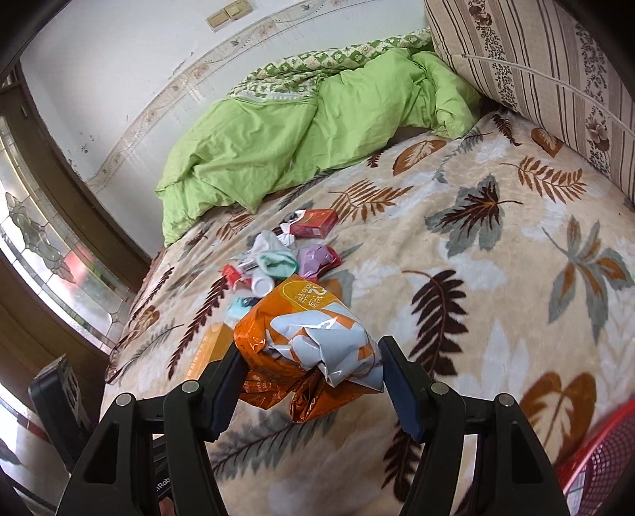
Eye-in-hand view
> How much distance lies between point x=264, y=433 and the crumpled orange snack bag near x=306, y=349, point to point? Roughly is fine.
185 millimeters
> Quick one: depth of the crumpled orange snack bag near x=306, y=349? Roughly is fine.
91 millimeters
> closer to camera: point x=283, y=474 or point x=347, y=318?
point x=347, y=318
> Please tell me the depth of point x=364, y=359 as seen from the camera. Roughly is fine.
96 millimeters
